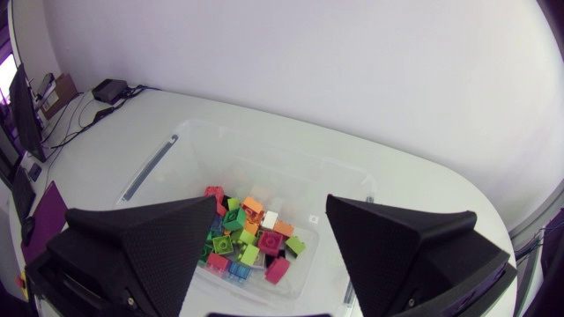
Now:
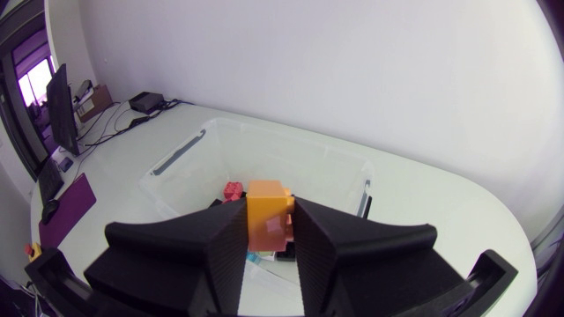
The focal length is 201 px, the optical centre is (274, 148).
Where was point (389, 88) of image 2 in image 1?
[378, 77]
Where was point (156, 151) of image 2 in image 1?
[123, 149]
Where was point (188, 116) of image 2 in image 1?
[155, 105]
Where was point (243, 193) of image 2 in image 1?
[225, 197]
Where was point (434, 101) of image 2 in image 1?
[424, 94]
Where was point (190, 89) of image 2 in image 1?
[156, 74]
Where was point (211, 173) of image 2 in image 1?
[188, 180]
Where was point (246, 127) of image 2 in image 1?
[225, 130]
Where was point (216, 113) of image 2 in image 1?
[184, 99]
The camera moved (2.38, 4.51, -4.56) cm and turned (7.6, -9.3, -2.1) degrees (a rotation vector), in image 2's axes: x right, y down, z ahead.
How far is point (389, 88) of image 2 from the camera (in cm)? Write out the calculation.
In image 1: (378, 77)
Lens distortion: too large to triangulate
Estimated depth ≈ 41.3 cm
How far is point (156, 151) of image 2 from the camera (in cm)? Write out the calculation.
In image 1: (123, 149)
Lens distortion: too large to triangulate
Estimated depth ≈ 58.2 cm
